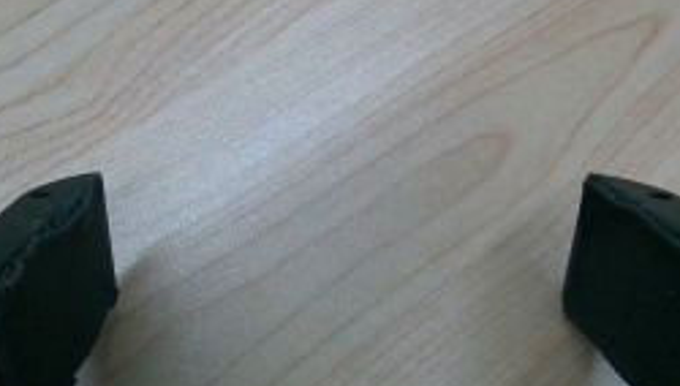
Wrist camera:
Q: Checking: how far is pixel [439, 85] from my camera right now? Measure in inches. Round it.
A: 5
Q: what depth is pixel [382, 39] at
Measure in inches. Round it.
A: 5
Q: dist pixel [382, 39] to pixel [50, 28]? Measure in inches. Round it.
A: 3
Q: Pixel [651, 246] is how far from the camera? Measure in inches. Round it.
A: 3
